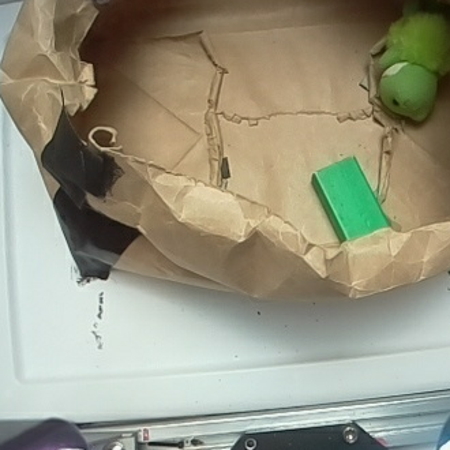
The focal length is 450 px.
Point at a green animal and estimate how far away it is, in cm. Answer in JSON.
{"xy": [423, 42], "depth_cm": 25.7}
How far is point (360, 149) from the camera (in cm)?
29.2
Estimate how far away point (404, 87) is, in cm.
26.4
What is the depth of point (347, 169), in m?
0.279
